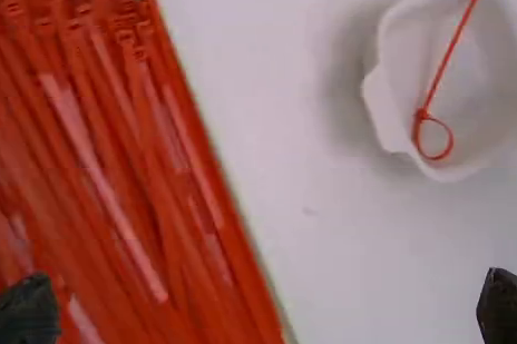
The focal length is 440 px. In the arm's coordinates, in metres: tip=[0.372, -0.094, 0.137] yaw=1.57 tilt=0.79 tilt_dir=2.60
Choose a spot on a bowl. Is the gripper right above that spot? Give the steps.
Bowl: at (508, 105)
Going straight down, the gripper lands at: (133, 254)
Error right in the picture ~ 0.339 m
Error up in the picture ~ 0.124 m
Picture right, in the arm's axes = (cos(yaw), sin(yaw)) = (cos(1.57), sin(1.57)) = (0.001, 1.000)
Picture up, in the arm's axes = (-sin(yaw), cos(yaw)) = (-1.000, 0.001)
Move = error right * picture right + error up * picture up = 0.339 * (0.001, 1.000) + 0.124 * (-1.000, 0.001) = (-0.124, 0.339) m
Goal = tip + move = (0.372, -0.094) + (-0.124, 0.339) = (0.248, 0.245) m
Distance to move = sqrt((-0.124)**2 + 0.339**2) = 0.361 m
Lined up (within 0.02 m)? 0.361 >= 0.02, so no
